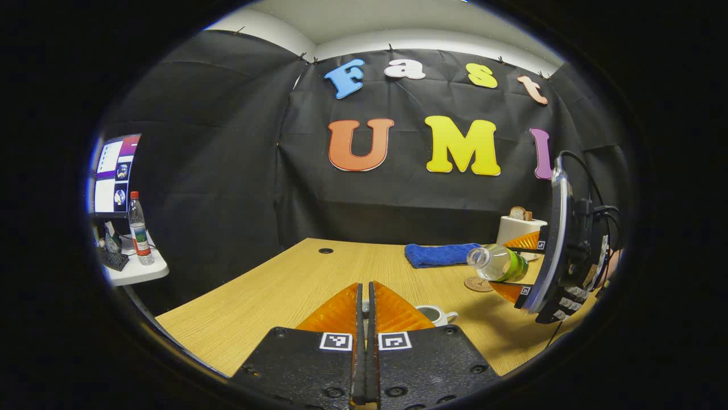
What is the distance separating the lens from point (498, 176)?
1.999 feet

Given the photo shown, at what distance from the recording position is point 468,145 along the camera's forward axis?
2.100ft

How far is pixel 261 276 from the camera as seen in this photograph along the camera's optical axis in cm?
36.5

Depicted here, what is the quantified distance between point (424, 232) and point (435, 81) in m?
0.871

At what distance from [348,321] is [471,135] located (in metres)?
0.848

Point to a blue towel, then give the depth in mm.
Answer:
(438, 254), 537 mm

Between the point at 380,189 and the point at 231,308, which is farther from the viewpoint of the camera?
the point at 380,189

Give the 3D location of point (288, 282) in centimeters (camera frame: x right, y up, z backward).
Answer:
(-17.7, -19.2, -36.2)

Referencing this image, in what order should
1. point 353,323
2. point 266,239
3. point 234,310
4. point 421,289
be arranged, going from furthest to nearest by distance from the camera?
point 266,239
point 421,289
point 234,310
point 353,323

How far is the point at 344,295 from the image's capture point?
119 mm

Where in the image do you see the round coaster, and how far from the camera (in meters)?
(477, 284), 0.339 meters

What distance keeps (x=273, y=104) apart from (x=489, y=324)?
1230 mm

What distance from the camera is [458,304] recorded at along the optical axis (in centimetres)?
27.7

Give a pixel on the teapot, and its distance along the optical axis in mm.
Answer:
(435, 314), 200 mm

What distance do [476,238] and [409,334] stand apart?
2.443 feet

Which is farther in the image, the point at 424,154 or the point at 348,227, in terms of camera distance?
the point at 348,227

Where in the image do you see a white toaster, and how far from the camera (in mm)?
(515, 227), 480 mm

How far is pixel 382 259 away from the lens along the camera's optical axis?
1.854 ft

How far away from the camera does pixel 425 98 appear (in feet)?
2.246

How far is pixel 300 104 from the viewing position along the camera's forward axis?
805mm

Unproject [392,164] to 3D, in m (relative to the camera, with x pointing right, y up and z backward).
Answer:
(0.117, 0.211, -0.728)

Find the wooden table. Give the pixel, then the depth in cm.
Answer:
(284, 285), 34.3 cm
